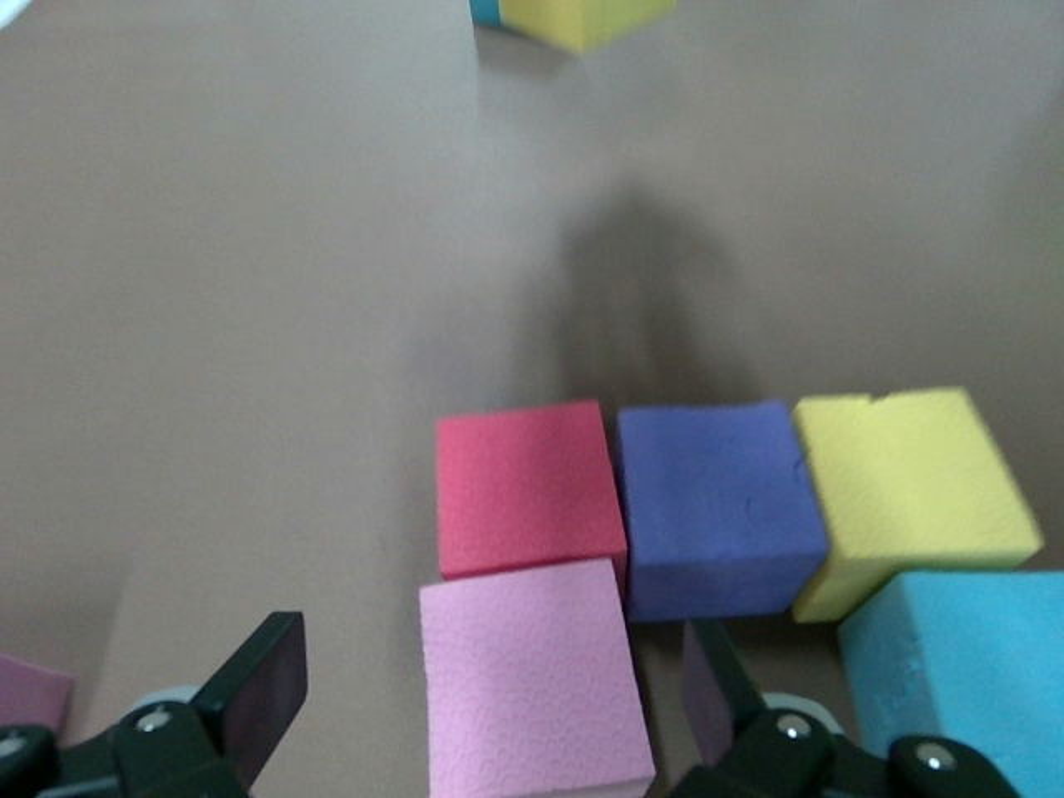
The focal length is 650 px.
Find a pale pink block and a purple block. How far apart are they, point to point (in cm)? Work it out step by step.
Pale pink block: pixel (35, 694), depth ≈ 22.9 cm
Purple block: pixel (725, 524), depth ≈ 20.4 cm
Gap across the image ≈ 24.8 cm
Depth gap = 22.9 − 20.4 = 2.5 cm
Total distance = √(gap across the image² + depth gap²) = √(24.8² + 2.5²) = 24.9 cm
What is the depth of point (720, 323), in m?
0.329
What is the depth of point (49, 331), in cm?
36.7
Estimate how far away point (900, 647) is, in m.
0.190
